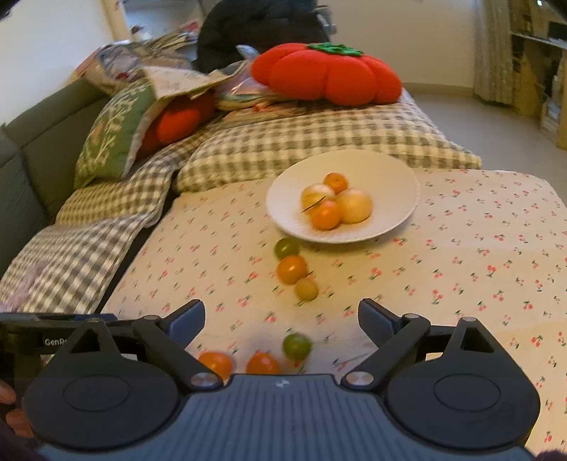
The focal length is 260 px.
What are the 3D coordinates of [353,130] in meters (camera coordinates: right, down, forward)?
(0.130, -0.199, 0.434)

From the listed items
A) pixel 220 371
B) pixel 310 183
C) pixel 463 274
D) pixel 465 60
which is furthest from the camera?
pixel 465 60

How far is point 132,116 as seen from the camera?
507 mm

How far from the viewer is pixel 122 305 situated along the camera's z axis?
1.146 feet

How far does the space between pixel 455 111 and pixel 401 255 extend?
186.1 cm

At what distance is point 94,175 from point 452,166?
82.3 cm

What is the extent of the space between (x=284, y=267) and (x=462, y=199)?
0.974 ft

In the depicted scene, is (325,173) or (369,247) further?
(325,173)

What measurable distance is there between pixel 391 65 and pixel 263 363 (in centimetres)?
238.3

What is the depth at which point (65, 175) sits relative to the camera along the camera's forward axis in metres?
0.651

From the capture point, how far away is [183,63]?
2.829ft

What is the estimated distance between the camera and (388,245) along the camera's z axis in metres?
0.313

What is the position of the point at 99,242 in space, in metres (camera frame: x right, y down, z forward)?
(-0.334, 0.003, 0.400)

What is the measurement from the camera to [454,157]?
38.1 cm

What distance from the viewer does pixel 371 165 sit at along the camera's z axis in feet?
1.261

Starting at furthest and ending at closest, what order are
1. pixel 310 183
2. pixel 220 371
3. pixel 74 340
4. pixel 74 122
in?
pixel 74 122 > pixel 310 183 > pixel 220 371 > pixel 74 340

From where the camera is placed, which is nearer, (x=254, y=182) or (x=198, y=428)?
(x=198, y=428)

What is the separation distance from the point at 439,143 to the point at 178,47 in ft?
4.458

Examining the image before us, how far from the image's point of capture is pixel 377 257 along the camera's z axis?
11.91 inches

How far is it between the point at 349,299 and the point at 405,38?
7.603 feet

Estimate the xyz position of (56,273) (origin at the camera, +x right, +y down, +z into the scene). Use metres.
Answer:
(-0.407, 0.059, 0.344)

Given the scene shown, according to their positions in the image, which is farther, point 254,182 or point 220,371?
point 254,182

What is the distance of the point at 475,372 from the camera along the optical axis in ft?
0.160
